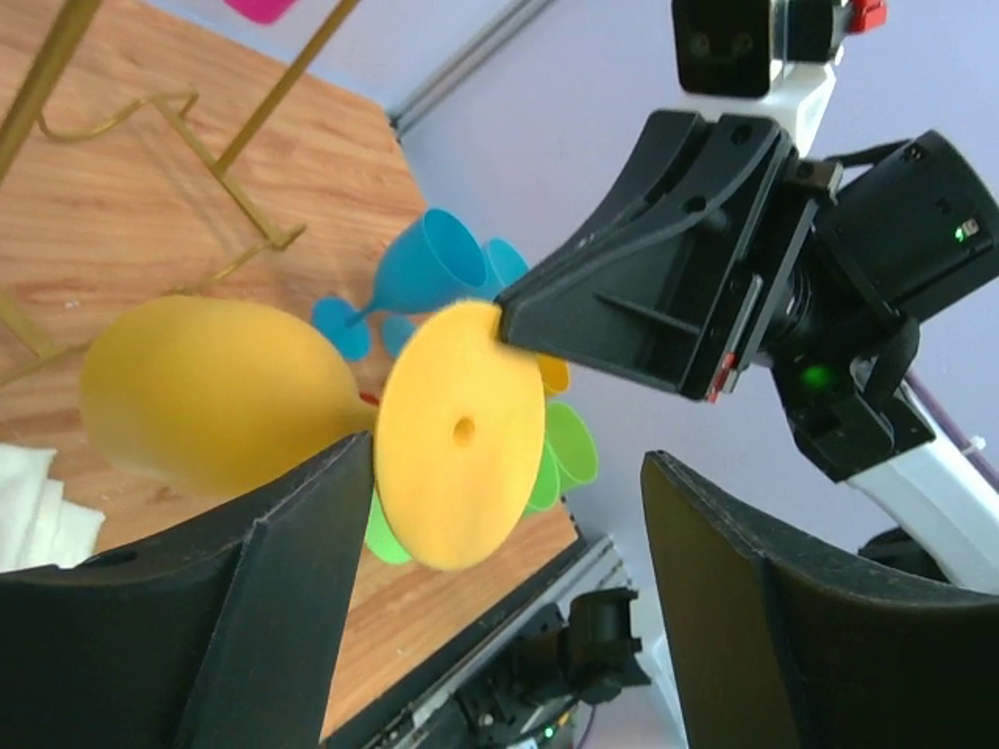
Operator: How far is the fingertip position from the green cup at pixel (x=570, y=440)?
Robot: 44.7 centimetres.
